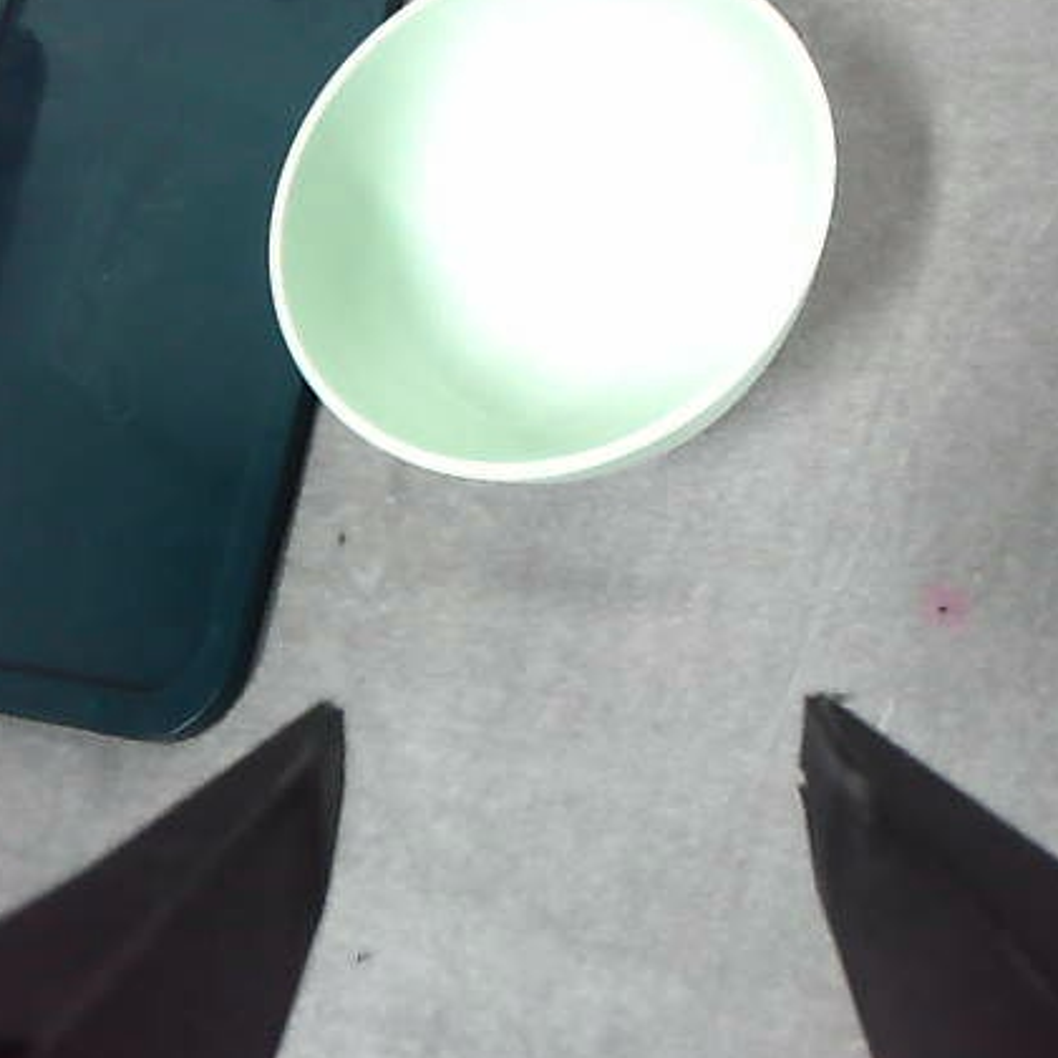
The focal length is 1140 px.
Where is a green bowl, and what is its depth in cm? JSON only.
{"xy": [555, 202], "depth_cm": 32.8}
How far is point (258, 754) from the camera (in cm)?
11.1
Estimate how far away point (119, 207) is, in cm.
36.6
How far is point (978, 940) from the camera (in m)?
0.081
